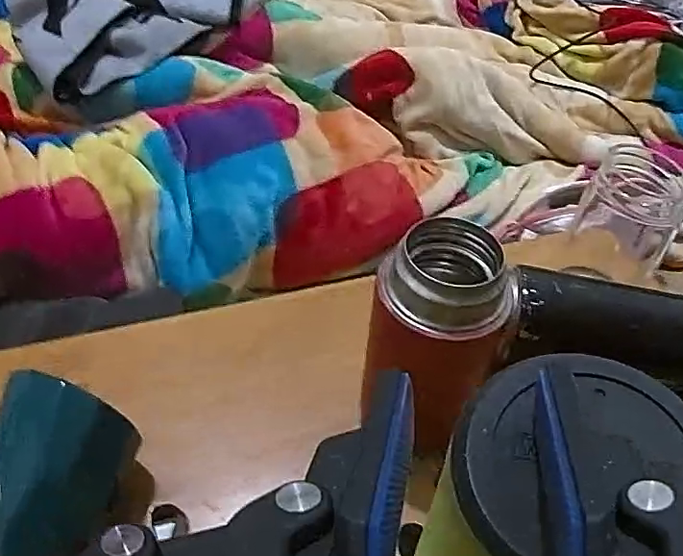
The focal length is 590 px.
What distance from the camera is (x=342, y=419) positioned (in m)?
0.327

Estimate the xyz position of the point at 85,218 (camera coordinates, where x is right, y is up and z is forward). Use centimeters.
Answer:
(-22.7, 4.7, 48.2)

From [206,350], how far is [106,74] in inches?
17.49

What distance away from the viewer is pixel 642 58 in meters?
0.744

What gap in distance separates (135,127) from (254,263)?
7.00 inches

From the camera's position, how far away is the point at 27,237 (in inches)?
18.06

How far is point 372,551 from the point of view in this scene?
0.077 metres

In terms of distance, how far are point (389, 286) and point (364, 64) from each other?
0.505 m

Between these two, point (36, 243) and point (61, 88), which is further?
point (61, 88)

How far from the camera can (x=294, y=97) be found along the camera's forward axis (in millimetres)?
616

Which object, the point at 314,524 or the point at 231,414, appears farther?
the point at 231,414

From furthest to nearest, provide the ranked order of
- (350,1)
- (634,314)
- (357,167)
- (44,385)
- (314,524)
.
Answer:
(350,1)
(357,167)
(634,314)
(44,385)
(314,524)

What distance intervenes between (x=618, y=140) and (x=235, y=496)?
2.340ft

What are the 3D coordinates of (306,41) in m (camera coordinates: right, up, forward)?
(-0.055, 0.307, 0.739)

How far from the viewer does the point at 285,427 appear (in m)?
0.321

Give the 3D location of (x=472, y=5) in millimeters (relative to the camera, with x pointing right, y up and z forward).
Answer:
(215, 481, 949)

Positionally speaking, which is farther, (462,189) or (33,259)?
(462,189)

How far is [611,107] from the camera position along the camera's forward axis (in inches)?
30.29

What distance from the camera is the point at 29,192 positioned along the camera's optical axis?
0.466 meters

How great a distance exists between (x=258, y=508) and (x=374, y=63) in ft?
2.173

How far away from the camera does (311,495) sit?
0.085m

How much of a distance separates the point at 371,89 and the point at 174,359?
17.46 inches

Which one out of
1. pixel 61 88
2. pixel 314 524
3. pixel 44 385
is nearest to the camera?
pixel 314 524
